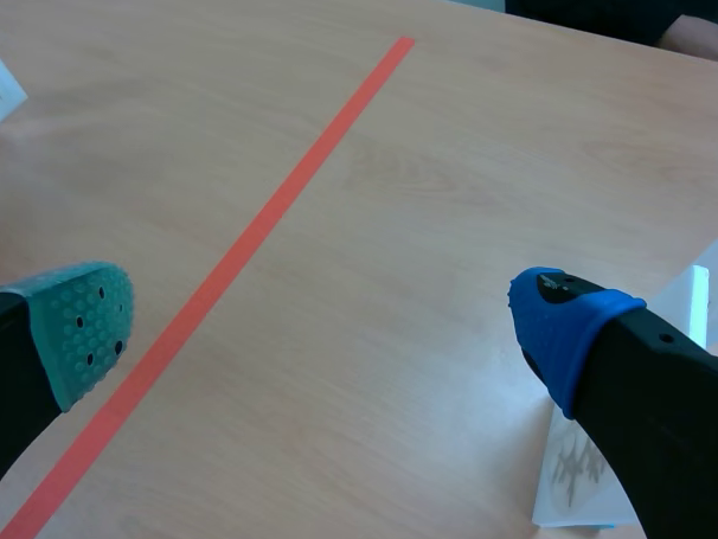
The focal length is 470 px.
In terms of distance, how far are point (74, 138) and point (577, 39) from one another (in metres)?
0.56

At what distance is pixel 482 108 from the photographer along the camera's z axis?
0.47 metres

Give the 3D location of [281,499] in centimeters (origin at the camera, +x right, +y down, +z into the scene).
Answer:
(-4.8, 14.2, 28.4)

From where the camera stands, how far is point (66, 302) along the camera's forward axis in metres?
0.09

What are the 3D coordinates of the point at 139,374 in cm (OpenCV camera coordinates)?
(-15.5, 7.5, 32.7)

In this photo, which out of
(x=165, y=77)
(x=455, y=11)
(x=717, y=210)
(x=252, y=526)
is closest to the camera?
(x=252, y=526)

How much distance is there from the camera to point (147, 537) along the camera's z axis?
27.3cm

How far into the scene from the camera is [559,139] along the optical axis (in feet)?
1.47

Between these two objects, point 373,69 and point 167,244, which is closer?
point 167,244

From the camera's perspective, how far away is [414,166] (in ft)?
1.42

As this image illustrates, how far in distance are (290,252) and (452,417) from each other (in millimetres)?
179

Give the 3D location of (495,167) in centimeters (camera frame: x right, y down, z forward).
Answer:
(12.7, -9.5, 42.9)

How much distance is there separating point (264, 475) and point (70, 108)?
0.43 meters

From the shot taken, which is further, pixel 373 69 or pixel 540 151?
pixel 373 69

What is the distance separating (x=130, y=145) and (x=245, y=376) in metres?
0.28

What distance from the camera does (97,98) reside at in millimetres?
493

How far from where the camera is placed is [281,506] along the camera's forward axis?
11.08 inches

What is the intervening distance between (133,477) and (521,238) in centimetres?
33.4

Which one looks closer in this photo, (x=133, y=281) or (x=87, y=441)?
(x=87, y=441)

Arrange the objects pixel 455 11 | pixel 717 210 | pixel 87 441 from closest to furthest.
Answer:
pixel 87 441 < pixel 717 210 < pixel 455 11

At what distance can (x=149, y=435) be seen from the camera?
1.000 ft

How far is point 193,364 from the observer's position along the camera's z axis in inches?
13.05

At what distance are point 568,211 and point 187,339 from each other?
0.33 metres
